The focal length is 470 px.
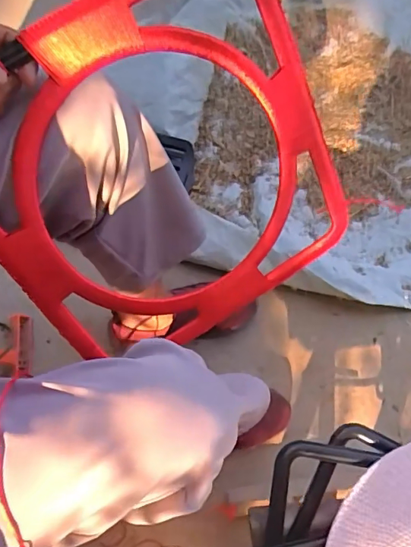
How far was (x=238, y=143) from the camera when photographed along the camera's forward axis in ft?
3.161

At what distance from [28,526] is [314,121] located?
16.28 inches

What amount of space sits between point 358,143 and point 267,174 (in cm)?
19.6

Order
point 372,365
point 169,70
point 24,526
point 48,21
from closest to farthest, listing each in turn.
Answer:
point 24,526 < point 48,21 < point 372,365 < point 169,70

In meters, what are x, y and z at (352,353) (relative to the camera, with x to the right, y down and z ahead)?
(0.251, 0.137, 0.794)

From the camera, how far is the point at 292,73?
432 mm

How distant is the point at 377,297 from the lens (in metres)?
0.803

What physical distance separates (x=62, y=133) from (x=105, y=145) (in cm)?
3.7

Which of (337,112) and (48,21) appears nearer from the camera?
(48,21)

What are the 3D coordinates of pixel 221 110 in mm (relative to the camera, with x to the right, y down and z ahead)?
(35, -345, 988)

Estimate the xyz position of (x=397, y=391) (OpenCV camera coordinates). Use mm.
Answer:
(325, 200, 783)

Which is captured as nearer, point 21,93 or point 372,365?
point 21,93

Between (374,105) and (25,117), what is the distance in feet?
2.637

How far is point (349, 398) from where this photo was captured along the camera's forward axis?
2.521 feet

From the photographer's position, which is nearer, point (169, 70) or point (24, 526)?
point (24, 526)

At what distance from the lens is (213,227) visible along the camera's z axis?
0.795 metres

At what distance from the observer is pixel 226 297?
52.0 cm

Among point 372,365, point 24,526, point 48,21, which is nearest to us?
point 24,526

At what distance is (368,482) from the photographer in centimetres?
46.0

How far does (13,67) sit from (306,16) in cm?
93.3

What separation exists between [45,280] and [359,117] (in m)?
0.782

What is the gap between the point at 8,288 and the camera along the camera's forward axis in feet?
2.673

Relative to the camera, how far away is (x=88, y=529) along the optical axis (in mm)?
314
